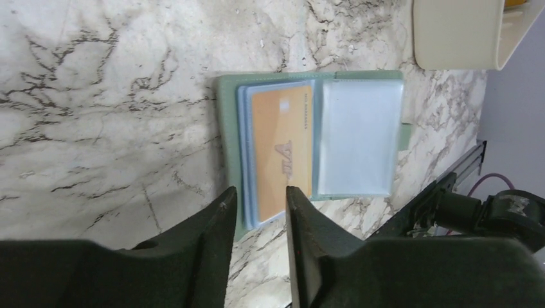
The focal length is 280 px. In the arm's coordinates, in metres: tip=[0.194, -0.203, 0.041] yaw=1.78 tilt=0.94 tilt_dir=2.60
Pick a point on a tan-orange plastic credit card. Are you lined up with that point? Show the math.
Tan-orange plastic credit card: pixel (281, 106)
Where the gripper would land if lowered straight down: (233, 180)
Error right in the image ≈ 0.035 m
Error up in the image ≈ 0.043 m
Image right, in the arm's axes = (cos(yaw), sin(yaw)) = (cos(1.78), sin(1.78)) = (-0.208, 0.978)
Image up, in the arm's axes = (-sin(yaw), cos(yaw)) = (-0.978, -0.208)
Move = error right · image right + error up · image up = 0.035 · (-0.208, 0.978) + 0.043 · (-0.978, -0.208) = (-0.049, 0.025) m
New position = tip + move = (0.194, -0.203) + (-0.049, 0.025) = (0.145, -0.178) m
Length of the move = √((-0.049)² + 0.025²) = 0.055 m
Lined up (within 0.02 m)? 0.055 ≥ 0.02, so no
